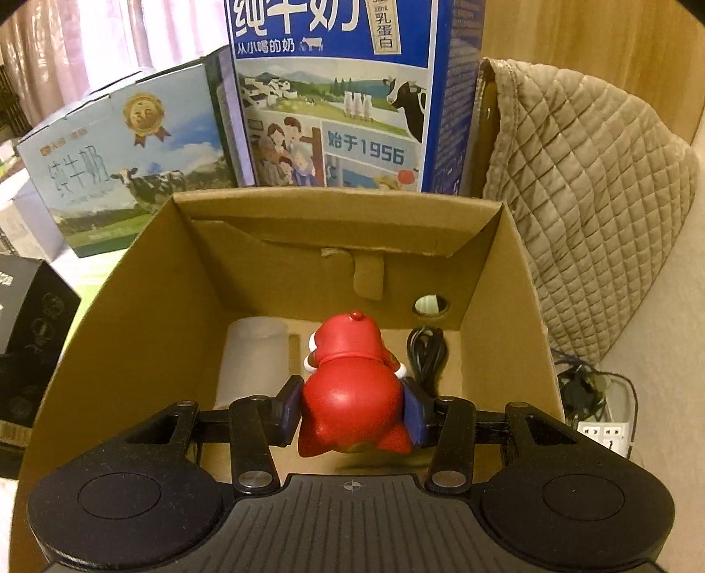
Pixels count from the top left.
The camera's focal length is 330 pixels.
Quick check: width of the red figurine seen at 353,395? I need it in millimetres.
37mm.
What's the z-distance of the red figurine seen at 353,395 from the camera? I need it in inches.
4.5in.
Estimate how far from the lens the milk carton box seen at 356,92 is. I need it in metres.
0.217m.
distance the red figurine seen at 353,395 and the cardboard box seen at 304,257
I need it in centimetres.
12.3cm.
